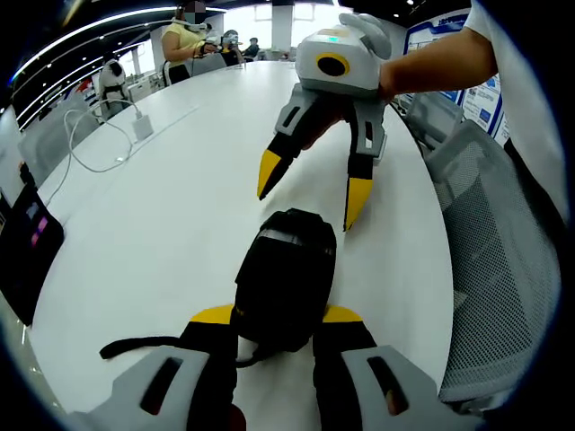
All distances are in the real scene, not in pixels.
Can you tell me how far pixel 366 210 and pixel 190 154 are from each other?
0.290m

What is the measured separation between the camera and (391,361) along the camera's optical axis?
0.159ft

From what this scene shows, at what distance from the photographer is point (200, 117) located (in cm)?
39.7

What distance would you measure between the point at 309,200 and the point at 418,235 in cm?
15.3

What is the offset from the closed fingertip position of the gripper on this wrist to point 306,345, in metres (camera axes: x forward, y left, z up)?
(0.011, -0.016, -0.042)

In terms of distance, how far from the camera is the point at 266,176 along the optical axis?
19.1cm

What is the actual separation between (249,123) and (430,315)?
0.445 m

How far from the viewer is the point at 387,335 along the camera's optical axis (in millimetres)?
136

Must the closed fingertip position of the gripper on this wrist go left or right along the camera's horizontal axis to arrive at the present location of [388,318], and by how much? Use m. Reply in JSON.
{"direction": "right", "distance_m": 0.100}

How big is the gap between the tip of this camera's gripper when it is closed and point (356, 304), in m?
0.079

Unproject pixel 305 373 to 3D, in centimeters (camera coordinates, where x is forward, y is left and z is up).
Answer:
(11.1, -1.7, -12.0)

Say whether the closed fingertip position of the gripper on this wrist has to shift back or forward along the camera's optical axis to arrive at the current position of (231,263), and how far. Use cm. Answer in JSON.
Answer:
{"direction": "forward", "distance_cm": 6.2}

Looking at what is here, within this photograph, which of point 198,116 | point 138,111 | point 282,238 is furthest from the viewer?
point 198,116

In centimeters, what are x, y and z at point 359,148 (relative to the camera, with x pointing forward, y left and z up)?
(15.6, -7.0, 6.4)

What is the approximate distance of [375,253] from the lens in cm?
18.8

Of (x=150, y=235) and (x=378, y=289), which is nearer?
(x=378, y=289)

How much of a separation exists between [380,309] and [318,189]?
0.162m

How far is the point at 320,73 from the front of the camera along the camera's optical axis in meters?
0.128

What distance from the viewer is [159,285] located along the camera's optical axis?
156 mm

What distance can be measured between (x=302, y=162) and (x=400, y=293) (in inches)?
8.71

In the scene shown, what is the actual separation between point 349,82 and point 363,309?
204mm

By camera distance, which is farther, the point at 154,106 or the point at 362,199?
the point at 154,106

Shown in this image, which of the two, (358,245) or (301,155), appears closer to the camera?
(358,245)

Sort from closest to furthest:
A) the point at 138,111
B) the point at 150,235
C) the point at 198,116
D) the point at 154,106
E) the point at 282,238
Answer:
1. the point at 282,238
2. the point at 150,235
3. the point at 138,111
4. the point at 198,116
5. the point at 154,106

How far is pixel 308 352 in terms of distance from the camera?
123 millimetres

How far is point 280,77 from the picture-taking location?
0.739m

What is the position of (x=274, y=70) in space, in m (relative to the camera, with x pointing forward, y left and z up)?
(0.906, 0.051, 0.903)
